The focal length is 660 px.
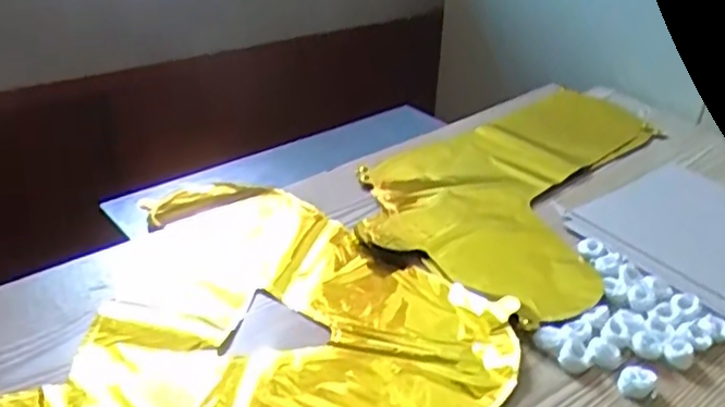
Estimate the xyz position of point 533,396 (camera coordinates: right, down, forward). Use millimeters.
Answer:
(111, 125, 427)

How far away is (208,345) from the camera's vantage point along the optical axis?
444 mm

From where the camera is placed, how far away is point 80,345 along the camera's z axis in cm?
44.5

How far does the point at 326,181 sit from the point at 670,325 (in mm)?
349

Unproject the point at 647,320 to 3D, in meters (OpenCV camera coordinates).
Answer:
(0.208, 0.085, 0.483)

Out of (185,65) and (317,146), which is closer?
(317,146)

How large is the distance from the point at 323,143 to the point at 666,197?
0.380m

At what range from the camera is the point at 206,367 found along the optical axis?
16.74 inches

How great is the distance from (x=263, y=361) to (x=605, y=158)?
1.535ft

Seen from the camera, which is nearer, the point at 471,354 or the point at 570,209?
the point at 471,354

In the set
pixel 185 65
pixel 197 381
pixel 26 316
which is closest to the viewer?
pixel 197 381

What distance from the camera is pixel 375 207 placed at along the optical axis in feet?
2.044

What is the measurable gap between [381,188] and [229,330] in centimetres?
22.8

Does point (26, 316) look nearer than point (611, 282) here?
Yes

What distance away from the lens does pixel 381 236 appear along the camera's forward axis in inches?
22.57

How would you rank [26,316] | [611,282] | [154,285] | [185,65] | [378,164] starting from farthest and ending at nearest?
1. [185,65]
2. [378,164]
3. [154,285]
4. [611,282]
5. [26,316]

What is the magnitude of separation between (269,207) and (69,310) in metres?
0.209

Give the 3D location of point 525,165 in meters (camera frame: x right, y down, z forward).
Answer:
(0.170, -0.039, 0.690)

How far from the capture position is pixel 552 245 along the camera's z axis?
0.576 m

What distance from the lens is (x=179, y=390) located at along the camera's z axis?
412 millimetres

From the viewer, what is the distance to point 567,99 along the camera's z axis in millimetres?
822

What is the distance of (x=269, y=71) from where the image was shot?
112.3 cm

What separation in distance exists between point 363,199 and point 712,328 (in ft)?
1.006
